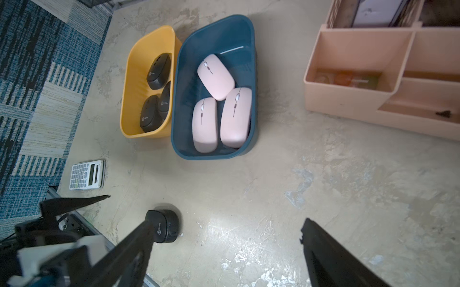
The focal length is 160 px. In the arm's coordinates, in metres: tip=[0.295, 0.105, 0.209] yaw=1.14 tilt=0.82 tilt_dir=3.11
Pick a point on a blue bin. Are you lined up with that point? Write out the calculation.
Blue bin: at (226, 38)
Where the gripper would land if it went straight down: (273, 207)
Offset right in the picture ≈ -0.068 m
Offset up in the picture ≈ 0.308 m
Picture right, in the arm's axes = (cos(yaw), sin(yaw)) = (cos(1.14), sin(1.14)) = (0.418, 0.909)
Picture up, in the arm's axes = (-sin(yaw), cos(yaw)) = (-0.909, 0.418)
Move = offset right × picture right + offset up × picture up = -0.068 × (0.418, 0.909) + 0.308 × (-0.909, 0.418) = (-0.308, 0.067) m
Target = tip + move = (0.295, 0.105) + (-0.308, 0.067) = (-0.013, 0.172) m
Distance to move = √((-0.308)² + 0.067²) = 0.315 m
Lined up (within 0.02 m)? 0.315 ≥ 0.02, so no
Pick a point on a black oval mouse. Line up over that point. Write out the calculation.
Black oval mouse: at (158, 72)
Where the gripper would land if it went straight down: (273, 207)
Offset right in the picture ≈ -0.260 m
Offset up in the picture ≈ 0.294 m
Picture right, in the arm's axes = (cos(yaw), sin(yaw)) = (cos(1.14), sin(1.14)) = (0.418, 0.909)
Picture up, in the arm's axes = (-sin(yaw), cos(yaw)) = (-0.909, 0.418)
Move = offset right × picture right + offset up × picture up = -0.260 × (0.418, 0.909) + 0.294 × (-0.909, 0.418) = (-0.376, -0.113) m
Target = tip + move = (0.295, 0.105) + (-0.376, -0.113) = (-0.081, -0.008) m
Distance to move = √((-0.376)² + (-0.113)²) = 0.393 m
Lined up to begin with (within 0.02 m)? 0.393 ≥ 0.02, so no
